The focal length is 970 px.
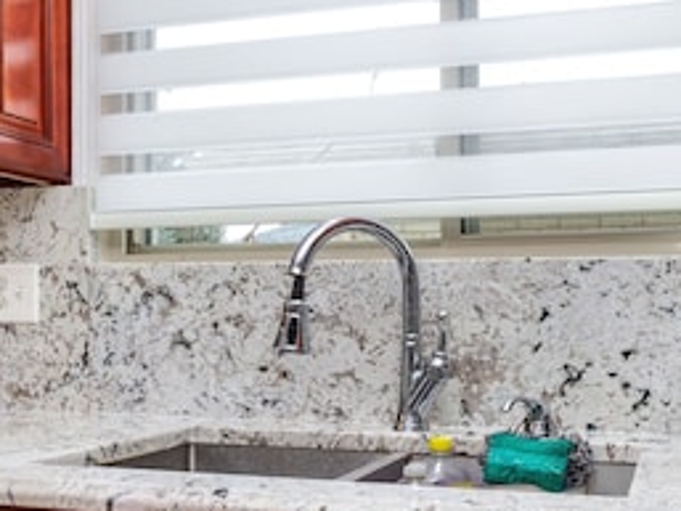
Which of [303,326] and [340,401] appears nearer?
[303,326]

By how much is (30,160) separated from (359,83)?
0.62m

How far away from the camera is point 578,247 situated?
1633mm

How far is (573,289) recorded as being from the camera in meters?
1.57

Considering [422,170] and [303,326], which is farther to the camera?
[422,170]

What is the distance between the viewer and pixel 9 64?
1.80 meters

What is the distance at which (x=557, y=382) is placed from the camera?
1.56m

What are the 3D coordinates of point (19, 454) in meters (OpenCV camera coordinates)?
(-0.44, 0.28, 1.35)

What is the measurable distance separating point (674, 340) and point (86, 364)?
1.08 m

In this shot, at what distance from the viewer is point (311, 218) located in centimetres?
178

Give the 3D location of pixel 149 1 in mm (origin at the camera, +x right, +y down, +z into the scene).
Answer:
(-357, -475, 1913)

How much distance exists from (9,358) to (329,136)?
770mm

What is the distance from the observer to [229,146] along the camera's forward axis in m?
1.84

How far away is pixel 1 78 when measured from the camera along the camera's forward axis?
5.84 feet

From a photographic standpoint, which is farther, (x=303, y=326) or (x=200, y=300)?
(x=200, y=300)

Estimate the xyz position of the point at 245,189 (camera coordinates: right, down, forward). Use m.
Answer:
(-0.17, -0.12, 1.81)

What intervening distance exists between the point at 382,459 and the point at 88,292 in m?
0.70

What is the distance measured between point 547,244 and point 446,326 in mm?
227

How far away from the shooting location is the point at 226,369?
5.82 ft

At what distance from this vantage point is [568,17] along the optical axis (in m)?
1.62

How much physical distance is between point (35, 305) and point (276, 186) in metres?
0.54
